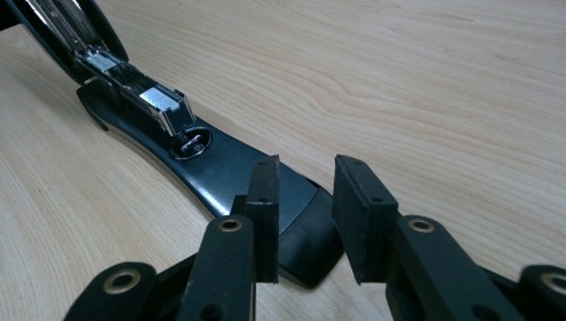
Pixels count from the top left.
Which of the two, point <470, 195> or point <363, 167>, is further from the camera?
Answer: That's point <470, 195>.
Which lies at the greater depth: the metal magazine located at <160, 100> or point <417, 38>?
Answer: I think point <417, 38>.
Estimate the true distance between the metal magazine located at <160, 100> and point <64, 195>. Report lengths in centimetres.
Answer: 9.3 cm or so.
